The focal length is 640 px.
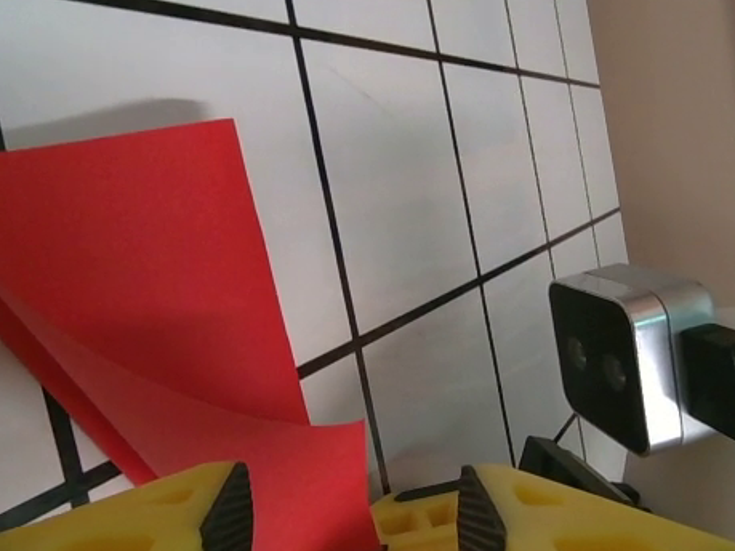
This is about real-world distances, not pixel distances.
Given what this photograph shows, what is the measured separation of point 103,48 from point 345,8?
0.344 ft

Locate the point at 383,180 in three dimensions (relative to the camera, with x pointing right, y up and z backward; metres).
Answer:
(0.006, 0.034, -0.228)

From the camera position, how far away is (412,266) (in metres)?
0.24

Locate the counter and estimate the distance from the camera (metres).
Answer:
(445, 194), 0.267 metres

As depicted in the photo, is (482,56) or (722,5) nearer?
(482,56)

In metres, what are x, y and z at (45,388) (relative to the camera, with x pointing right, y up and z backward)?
(-0.061, -0.022, -0.119)

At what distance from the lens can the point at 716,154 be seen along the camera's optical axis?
1.783 ft

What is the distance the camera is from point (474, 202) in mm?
291

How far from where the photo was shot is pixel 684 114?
549 millimetres

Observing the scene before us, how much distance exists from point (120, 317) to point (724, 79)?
559 millimetres

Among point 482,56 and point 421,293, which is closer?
point 421,293

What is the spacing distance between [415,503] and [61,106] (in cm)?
13.6

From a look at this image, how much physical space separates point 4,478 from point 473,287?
8.06 inches

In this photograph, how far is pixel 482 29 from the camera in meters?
0.32

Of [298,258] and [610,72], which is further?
[610,72]

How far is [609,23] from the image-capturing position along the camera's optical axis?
56.2 cm

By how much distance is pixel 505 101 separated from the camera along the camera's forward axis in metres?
0.34

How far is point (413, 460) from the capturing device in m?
0.23
